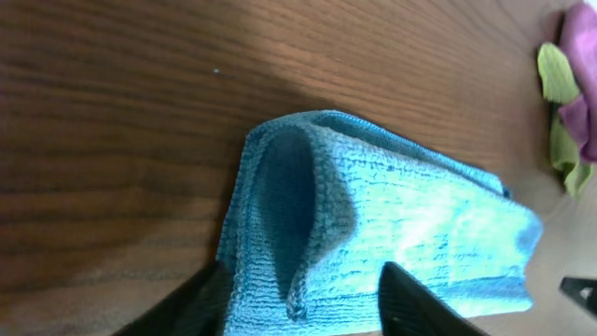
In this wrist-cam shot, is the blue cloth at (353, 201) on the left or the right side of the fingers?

right

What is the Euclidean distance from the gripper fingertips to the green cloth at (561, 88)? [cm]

roughly 44.7 cm

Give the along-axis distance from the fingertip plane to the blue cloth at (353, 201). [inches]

roughly 1.2 in

